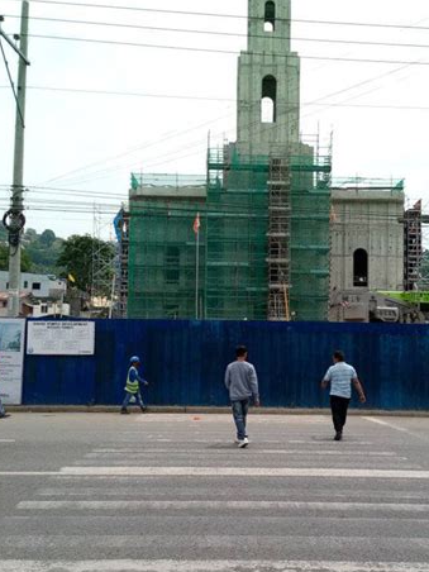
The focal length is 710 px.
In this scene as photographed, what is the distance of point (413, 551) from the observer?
19.0 ft

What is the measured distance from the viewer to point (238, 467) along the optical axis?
31.3ft

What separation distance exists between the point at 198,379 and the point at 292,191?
28.1 metres

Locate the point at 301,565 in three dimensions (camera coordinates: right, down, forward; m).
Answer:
(0.67, 2.15, 5.41)

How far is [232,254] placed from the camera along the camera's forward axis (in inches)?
1734

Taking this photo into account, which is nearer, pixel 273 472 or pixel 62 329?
pixel 273 472

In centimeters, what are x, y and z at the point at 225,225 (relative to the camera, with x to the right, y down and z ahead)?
(71, -371, 4436)

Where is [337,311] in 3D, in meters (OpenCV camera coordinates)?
(7.51, 1.59, 43.42)

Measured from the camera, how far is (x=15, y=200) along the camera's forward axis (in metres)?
21.7

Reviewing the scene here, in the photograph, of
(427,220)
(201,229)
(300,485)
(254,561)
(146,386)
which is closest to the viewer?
(254,561)

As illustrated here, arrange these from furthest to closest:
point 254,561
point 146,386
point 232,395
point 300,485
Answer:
point 146,386
point 232,395
point 300,485
point 254,561

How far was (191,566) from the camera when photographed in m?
5.38

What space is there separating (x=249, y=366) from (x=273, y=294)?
109 ft

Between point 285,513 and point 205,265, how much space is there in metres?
37.7

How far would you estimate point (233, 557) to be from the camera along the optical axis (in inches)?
220

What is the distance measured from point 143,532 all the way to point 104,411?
1252 cm

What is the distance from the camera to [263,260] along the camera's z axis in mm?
44050

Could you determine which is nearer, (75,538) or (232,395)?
(75,538)

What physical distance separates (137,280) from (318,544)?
133 feet

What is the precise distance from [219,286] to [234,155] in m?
8.83

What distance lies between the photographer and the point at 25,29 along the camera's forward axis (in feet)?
75.9

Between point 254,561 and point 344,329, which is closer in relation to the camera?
point 254,561

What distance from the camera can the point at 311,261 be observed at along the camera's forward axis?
4517 centimetres
